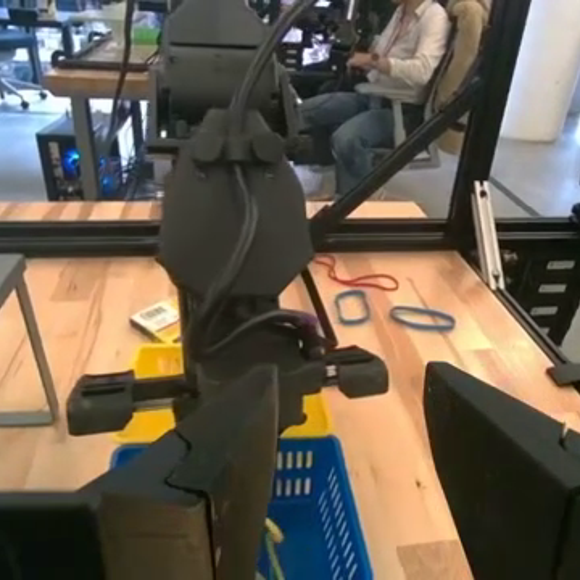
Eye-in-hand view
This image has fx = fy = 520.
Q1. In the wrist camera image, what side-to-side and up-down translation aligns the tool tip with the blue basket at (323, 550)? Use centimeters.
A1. 0.2 cm left; 22.8 cm down

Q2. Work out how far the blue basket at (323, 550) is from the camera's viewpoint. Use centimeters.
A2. 35.3 cm

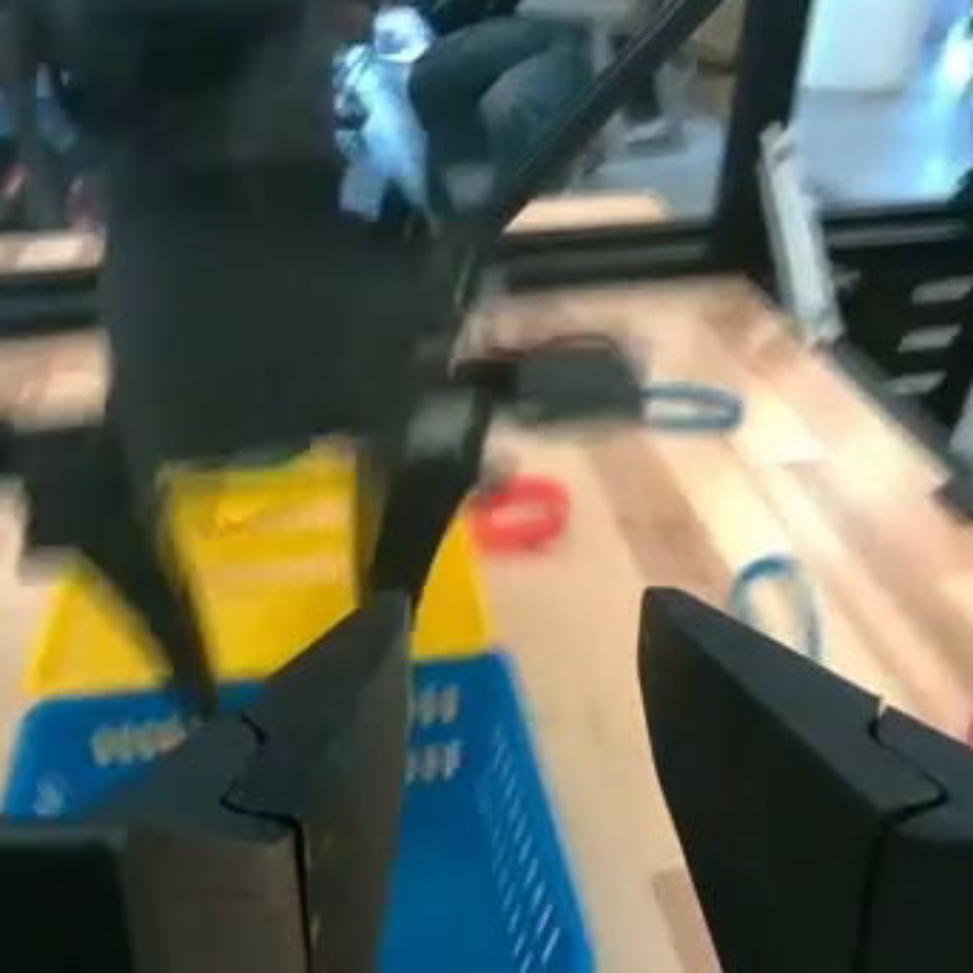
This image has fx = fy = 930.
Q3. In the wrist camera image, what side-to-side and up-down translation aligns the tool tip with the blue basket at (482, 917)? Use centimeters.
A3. 0.1 cm left; 17.3 cm down

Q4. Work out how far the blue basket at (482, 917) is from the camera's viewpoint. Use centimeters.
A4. 28.5 cm

